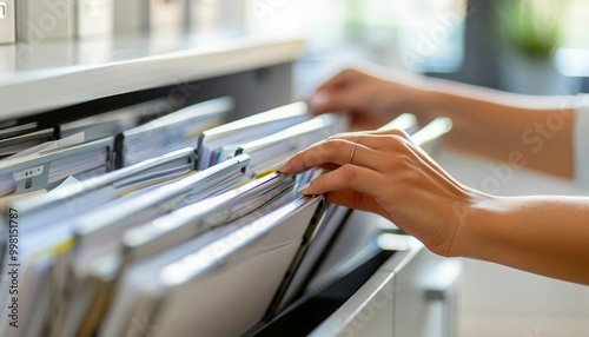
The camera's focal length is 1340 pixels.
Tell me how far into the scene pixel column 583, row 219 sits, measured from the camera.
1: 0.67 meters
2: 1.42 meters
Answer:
2
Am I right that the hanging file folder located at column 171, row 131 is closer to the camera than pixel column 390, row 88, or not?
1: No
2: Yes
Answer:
2
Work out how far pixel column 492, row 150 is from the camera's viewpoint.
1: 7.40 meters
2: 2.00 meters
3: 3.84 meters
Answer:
2
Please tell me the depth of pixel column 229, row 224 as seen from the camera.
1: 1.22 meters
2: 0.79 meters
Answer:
1
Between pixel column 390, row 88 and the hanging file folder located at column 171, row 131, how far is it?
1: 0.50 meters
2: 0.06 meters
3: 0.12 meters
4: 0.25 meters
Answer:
1
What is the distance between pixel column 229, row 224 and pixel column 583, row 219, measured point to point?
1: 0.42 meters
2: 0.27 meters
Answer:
1
